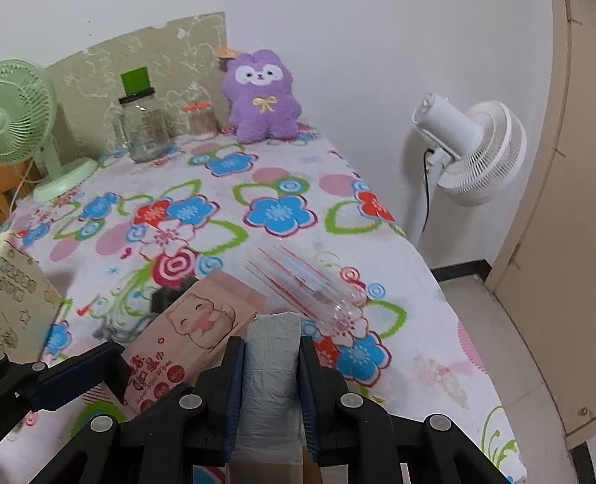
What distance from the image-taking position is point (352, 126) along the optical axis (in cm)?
69.5

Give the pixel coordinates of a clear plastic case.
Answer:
(310,285)

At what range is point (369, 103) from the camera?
0.663m

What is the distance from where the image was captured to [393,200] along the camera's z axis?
0.864m

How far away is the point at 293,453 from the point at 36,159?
34.09 inches

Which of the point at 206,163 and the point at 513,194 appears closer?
the point at 206,163

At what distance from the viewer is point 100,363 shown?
105 mm

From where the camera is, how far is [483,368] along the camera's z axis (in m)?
0.173

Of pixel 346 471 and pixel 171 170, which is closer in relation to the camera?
pixel 346 471

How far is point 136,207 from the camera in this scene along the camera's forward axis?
35.8 cm

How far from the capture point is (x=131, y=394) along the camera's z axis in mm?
105

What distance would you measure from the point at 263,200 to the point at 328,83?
17.15 inches

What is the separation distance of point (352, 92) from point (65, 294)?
2.282 ft

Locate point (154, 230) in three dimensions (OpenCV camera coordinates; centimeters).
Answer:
(-16.6, -1.6, 30.9)

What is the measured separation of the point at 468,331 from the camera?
1004 millimetres

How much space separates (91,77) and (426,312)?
2.475 ft

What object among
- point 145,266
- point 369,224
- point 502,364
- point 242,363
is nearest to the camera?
point 242,363

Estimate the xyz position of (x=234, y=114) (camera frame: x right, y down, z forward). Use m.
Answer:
(-0.116, -0.247, 0.512)
